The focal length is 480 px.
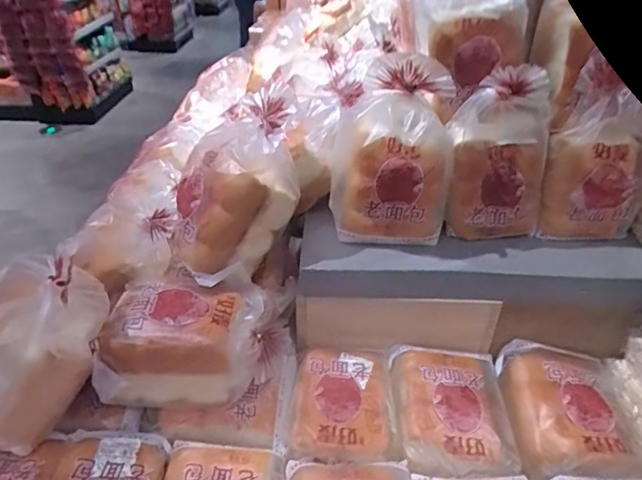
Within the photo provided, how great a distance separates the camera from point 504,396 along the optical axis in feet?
2.286

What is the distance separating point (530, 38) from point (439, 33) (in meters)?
0.157

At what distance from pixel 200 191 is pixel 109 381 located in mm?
262

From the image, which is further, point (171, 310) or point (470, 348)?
point (470, 348)

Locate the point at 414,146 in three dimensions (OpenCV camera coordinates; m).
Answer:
(0.119, -0.120, 0.612)

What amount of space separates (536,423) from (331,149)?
1.554 feet

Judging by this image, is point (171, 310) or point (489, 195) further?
point (489, 195)

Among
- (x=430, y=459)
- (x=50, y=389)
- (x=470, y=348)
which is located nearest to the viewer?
(x=50, y=389)

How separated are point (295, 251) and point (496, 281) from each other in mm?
295

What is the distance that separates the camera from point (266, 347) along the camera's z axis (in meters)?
0.657

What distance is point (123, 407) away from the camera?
625mm

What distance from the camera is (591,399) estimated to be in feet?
2.161

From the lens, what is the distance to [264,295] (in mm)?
677

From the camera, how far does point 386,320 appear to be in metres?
0.711

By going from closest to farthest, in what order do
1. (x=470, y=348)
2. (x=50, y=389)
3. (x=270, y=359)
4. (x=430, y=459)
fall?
(x=50, y=389)
(x=430, y=459)
(x=270, y=359)
(x=470, y=348)

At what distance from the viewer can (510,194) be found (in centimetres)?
68.6

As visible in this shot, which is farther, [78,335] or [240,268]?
[240,268]

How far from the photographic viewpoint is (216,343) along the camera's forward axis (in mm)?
577

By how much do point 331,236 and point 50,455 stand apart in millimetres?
462

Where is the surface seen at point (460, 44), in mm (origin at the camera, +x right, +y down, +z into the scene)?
(190, -267, 653)

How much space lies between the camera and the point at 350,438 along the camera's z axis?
61.0 cm

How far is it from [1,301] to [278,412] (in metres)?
0.355

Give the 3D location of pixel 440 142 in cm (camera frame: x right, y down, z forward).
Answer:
(16.0, -13.1, 64.3)
